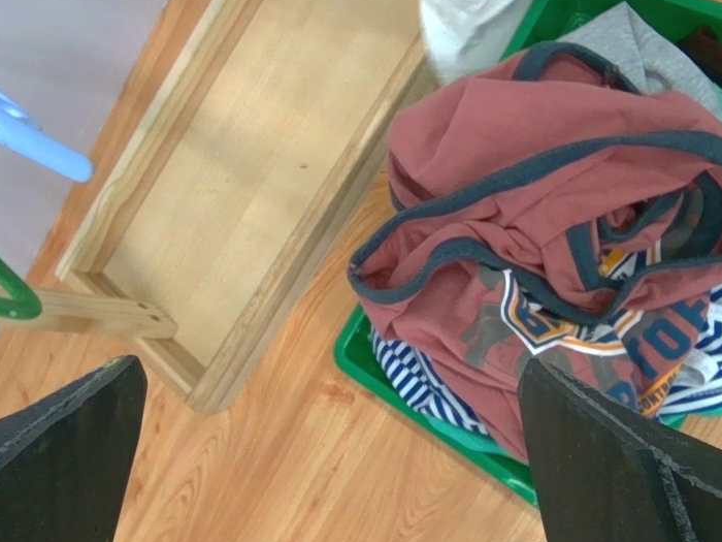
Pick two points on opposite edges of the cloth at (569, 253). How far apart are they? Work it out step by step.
Physical size: about 22.9 cm
Edge pixels: (394, 123), (693, 345)
Size in pixels = sqrt((693 - 394)^2 + (345 - 123)^2) = 372 px
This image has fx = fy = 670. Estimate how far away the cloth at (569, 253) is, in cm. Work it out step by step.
Distance from the camera = focal length * physical size / size in pixels = 670 * 22.9 / 372 = 41.2 cm
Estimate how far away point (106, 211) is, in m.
0.709
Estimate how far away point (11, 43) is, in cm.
64.5
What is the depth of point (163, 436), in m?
0.693
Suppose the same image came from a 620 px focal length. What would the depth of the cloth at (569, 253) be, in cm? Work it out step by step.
Distance from the camera = focal length * physical size / size in pixels = 620 * 22.9 / 372 = 38.2 cm
